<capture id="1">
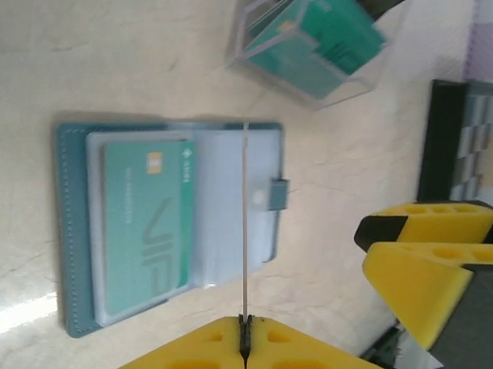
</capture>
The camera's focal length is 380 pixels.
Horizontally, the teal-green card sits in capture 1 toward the left.
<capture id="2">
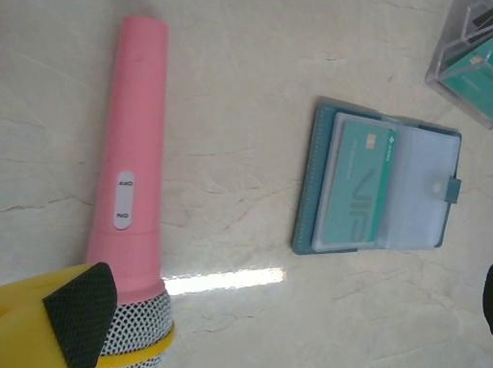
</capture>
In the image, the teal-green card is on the right.
